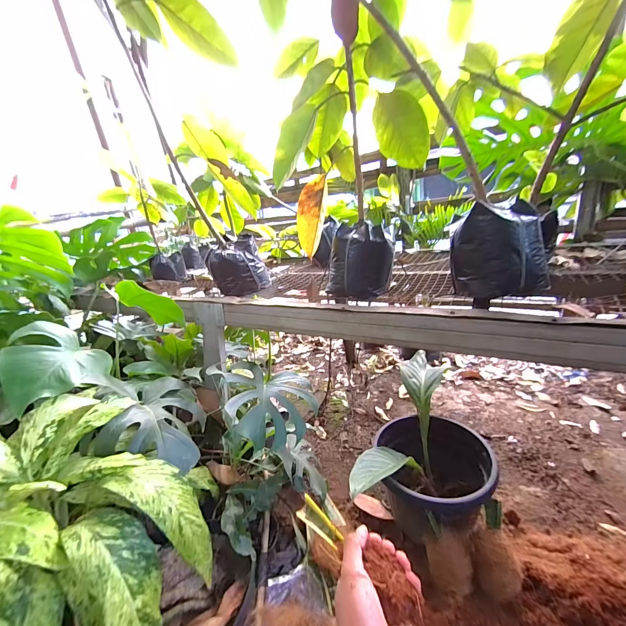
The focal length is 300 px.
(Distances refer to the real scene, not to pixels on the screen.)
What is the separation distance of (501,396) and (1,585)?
1730 mm

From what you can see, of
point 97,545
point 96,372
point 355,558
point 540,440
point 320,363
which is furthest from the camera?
point 320,363

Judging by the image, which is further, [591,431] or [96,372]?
[591,431]

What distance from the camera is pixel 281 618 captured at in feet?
2.237

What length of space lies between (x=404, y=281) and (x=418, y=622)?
84.5 centimetres

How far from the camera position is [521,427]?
1.282m

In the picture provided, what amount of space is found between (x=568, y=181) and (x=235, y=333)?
1716 millimetres

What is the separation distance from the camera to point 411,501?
79.7cm

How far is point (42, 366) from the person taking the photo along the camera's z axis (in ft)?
2.230

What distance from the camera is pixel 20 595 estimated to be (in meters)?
0.470

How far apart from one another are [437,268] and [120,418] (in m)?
0.982

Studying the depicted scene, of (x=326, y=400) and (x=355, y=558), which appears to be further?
(x=326, y=400)

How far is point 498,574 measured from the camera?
0.696 meters

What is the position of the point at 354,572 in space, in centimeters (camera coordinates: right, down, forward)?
(4.4, 27.4, 32.0)

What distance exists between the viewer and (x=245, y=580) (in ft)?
2.242

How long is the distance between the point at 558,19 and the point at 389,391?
4.706ft

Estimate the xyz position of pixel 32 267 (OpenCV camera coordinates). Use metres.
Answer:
(-1.113, -0.178, 1.202)

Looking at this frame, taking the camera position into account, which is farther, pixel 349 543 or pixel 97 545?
pixel 97 545

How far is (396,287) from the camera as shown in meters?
0.932

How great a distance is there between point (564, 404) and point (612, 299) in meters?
1.039

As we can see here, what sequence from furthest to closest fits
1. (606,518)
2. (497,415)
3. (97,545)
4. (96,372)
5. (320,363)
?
1. (320,363)
2. (497,415)
3. (606,518)
4. (96,372)
5. (97,545)

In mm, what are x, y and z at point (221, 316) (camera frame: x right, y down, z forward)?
(-294, 12, 979)

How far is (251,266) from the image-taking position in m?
1.018
